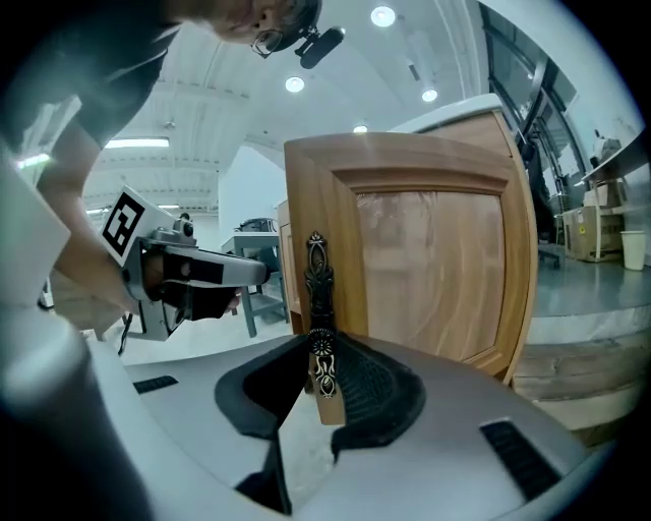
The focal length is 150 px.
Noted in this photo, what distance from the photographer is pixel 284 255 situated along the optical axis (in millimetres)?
476

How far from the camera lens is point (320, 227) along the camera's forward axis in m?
0.103

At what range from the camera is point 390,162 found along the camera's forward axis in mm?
102

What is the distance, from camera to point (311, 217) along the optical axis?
10.3 cm

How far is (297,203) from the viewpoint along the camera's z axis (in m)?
0.103

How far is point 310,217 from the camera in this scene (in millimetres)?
103

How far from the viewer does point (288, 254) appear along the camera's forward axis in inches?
18.36
